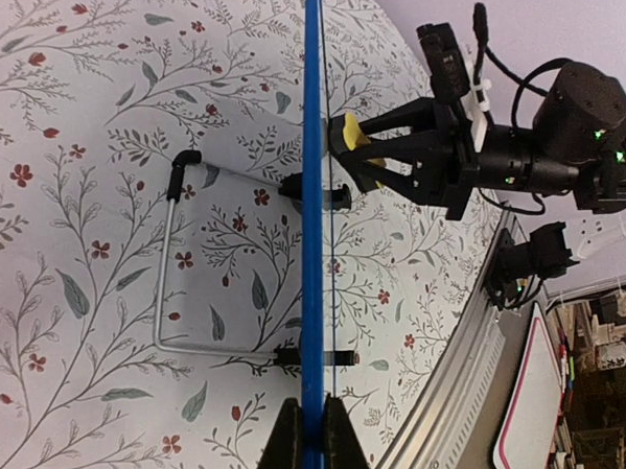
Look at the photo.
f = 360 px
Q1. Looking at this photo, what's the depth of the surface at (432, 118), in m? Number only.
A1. 0.271

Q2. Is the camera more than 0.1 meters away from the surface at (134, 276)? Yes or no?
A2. yes

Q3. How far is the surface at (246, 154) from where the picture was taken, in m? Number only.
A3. 0.312

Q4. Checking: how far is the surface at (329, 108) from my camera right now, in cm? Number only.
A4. 41.0

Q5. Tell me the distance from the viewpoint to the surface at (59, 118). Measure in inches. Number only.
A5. 8.2

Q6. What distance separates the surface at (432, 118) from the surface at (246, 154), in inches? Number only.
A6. 6.5

